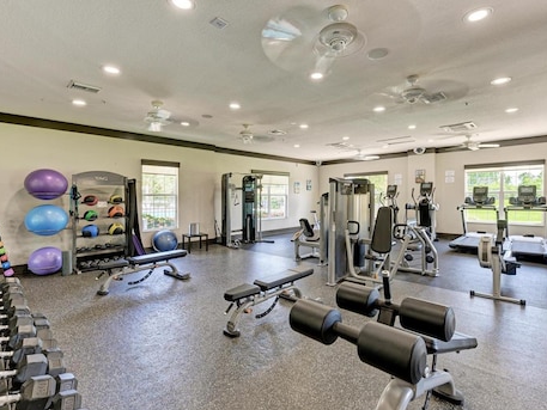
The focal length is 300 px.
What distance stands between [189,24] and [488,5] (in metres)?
2.28

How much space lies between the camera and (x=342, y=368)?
233 cm

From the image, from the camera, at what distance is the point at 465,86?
3.52 m

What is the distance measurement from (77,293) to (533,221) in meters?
9.77

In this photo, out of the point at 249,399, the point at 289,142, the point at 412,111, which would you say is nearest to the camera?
the point at 249,399

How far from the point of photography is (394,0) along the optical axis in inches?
78.5

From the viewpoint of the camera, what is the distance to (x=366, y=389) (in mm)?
2068

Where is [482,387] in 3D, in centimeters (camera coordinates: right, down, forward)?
(148, 128, 199)

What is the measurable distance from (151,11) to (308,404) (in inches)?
118

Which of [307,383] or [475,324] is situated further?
[475,324]

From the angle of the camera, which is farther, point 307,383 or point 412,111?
point 412,111

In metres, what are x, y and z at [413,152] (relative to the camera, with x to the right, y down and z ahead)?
(4.45, -1.67, 8.92)

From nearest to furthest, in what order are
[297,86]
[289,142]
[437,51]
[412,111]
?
[437,51]
[297,86]
[412,111]
[289,142]

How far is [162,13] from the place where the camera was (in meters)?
2.32

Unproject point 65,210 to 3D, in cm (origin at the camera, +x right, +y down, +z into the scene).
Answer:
(-374, 9, 584)

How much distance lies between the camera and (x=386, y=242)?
406 cm

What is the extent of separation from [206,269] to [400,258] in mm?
3401

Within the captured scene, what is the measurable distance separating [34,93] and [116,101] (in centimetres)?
96

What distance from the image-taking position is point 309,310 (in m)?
1.14

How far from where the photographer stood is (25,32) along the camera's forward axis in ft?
8.80

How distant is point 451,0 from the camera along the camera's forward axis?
1948mm

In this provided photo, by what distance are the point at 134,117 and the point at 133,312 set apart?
3.49 meters
